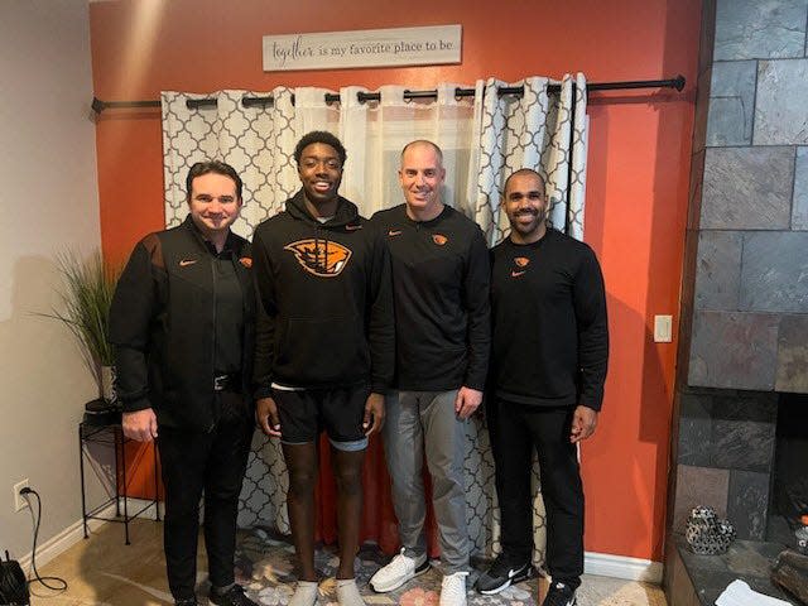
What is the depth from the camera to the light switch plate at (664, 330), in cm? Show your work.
Edges: (662, 314), (662, 343)
Physical span parallel to the image plane ≈ 10.9 cm
Span in pixels = 343 − 314 = 29 px
Focal length ≈ 610 px
Depth = focal length × physical span / span in pixels = 610 × 10.9 / 29 = 229.3 cm
